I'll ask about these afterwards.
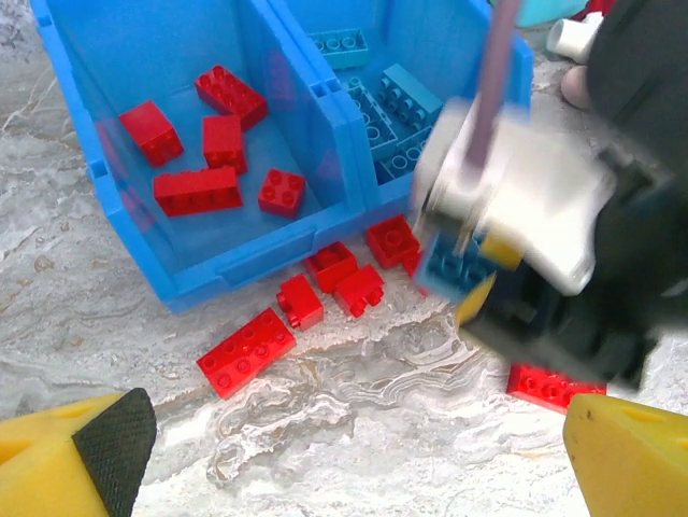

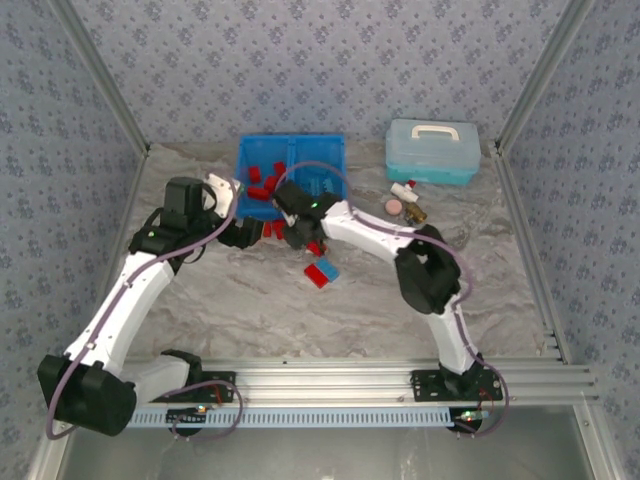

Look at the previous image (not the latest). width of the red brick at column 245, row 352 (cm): 3
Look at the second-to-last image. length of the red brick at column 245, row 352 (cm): 6
